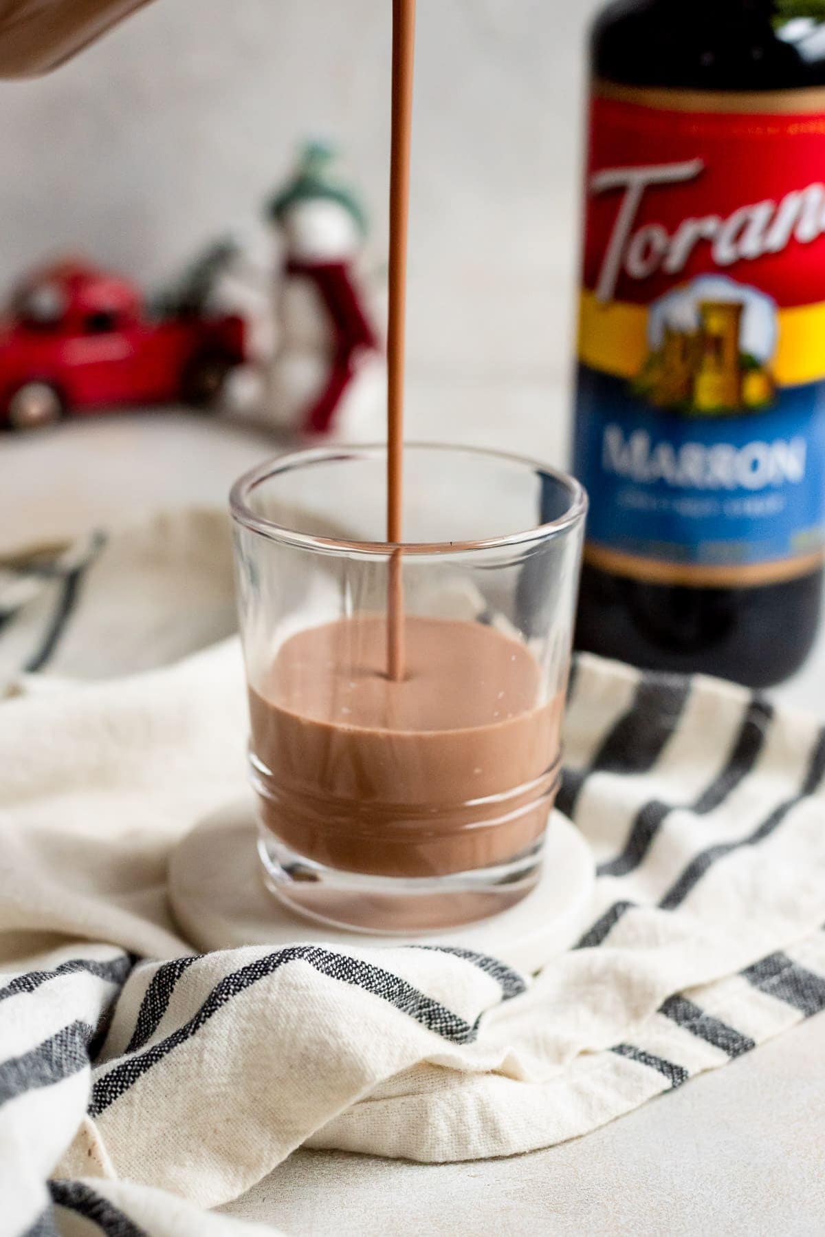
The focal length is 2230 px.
End to end, the round stone coaster at (258, 917) spans about 0.097 m.
The physical length of the glass rim at (385, 545) comes to roughly 0.080 m.
The physical length of the snowman figurine at (324, 312) comes to roughly 0.114 m.
The drinking glass at (461, 680) and the round stone coaster at (258, 917) sit about 0.072 m from each other.
Between the base of glass at (394, 892) and the knitted hat on figurine at (317, 186), the one more in the foreground is the base of glass.
